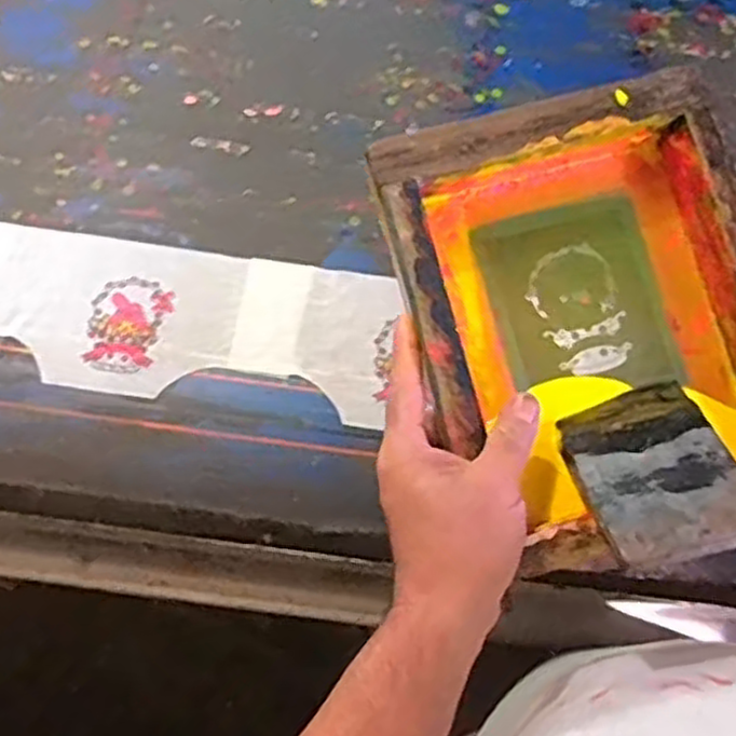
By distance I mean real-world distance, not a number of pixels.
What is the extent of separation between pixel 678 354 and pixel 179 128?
50.5cm

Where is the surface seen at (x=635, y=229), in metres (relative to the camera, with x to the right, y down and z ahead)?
(0.177, -0.092, 0.523)

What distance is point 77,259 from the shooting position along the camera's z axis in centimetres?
70.1

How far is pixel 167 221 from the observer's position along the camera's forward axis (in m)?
0.717

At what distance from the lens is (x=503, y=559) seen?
0.420 meters

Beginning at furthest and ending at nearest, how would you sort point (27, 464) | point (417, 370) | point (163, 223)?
1. point (163, 223)
2. point (27, 464)
3. point (417, 370)

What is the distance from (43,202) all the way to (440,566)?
1.684ft

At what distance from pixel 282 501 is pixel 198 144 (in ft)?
1.166

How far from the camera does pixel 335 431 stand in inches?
25.00

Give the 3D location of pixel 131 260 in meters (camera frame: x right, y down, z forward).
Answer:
(-0.203, -0.092, 0.698)

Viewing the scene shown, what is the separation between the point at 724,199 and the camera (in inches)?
19.14

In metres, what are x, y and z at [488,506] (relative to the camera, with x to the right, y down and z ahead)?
(0.064, 0.074, 0.420)

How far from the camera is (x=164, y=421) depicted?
639 millimetres

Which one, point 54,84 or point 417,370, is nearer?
point 417,370

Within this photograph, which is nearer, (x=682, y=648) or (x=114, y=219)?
(x=682, y=648)

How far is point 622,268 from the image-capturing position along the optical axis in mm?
520

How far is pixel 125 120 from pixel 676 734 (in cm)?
68.4

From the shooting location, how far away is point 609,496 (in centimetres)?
44.1

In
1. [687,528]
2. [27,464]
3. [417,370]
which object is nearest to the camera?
[687,528]

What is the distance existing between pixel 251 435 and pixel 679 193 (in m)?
0.359

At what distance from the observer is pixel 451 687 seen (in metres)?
0.410

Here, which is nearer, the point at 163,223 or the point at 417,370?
the point at 417,370

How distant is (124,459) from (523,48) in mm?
569
